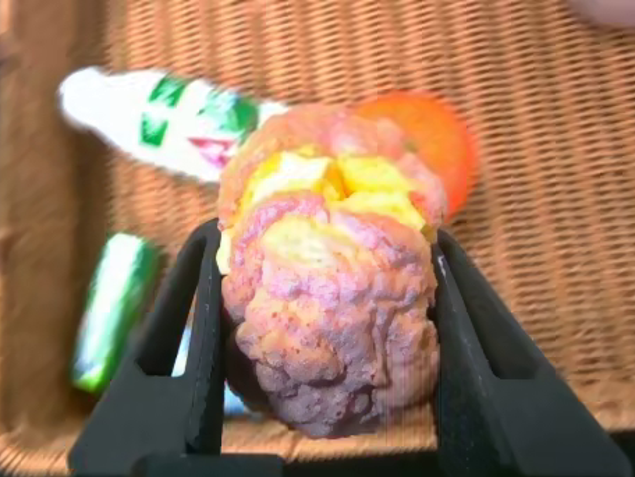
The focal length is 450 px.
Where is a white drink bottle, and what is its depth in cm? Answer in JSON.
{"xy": [178, 120], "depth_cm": 22.9}
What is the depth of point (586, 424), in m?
0.08
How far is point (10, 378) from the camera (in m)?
0.20
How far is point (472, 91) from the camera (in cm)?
27.7
